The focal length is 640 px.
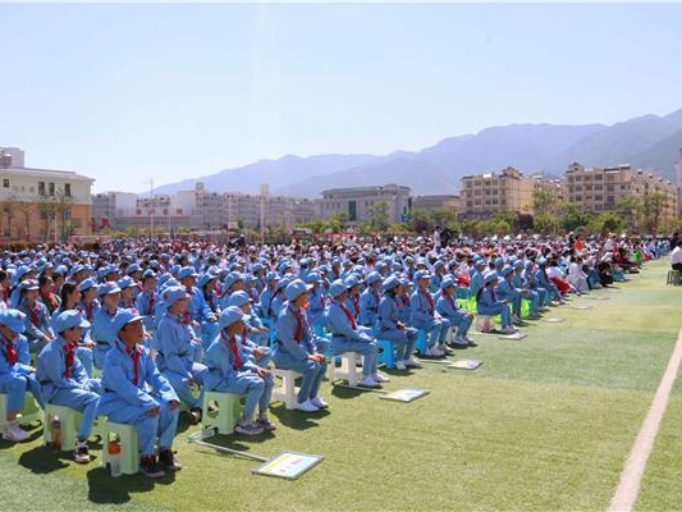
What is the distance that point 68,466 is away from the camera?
6443mm

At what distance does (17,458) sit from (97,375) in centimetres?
275

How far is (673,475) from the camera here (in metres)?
6.08

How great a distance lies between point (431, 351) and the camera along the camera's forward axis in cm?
1206

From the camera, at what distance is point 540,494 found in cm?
566

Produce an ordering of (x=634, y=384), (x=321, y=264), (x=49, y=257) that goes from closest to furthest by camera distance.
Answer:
(x=634, y=384)
(x=321, y=264)
(x=49, y=257)

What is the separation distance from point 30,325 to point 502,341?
353 inches

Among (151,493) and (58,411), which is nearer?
(151,493)

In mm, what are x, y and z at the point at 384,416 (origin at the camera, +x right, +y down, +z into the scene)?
(547, 2022, 8081)

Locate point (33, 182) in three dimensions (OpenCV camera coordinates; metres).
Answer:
(-33.24, -7.96, 69.27)

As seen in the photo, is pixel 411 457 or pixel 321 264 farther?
pixel 321 264

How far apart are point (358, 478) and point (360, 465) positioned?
0.33 m

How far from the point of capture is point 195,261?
21.5 meters

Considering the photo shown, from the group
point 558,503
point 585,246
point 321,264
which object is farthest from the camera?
point 585,246

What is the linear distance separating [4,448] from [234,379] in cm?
257

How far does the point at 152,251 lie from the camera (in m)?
30.4

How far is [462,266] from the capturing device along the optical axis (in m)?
20.7

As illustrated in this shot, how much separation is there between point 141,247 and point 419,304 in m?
28.6

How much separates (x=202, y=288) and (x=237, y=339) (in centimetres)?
492

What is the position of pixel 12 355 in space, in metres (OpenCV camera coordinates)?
(-3.84, 1.16, 7.48)

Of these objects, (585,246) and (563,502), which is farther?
(585,246)

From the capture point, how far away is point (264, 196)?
3842 cm

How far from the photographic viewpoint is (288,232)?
73.5 meters
